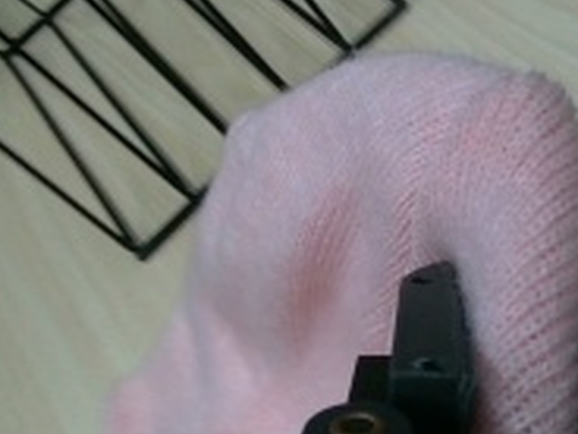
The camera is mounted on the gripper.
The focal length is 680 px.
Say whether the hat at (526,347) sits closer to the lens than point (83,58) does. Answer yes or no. Yes.
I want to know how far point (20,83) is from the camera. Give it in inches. 16.3 inches.
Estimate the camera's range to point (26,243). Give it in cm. 35.1 centimeters.
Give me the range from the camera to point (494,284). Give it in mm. 83 millimeters.
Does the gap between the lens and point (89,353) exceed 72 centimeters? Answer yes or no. No.
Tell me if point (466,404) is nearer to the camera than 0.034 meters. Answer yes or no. No.
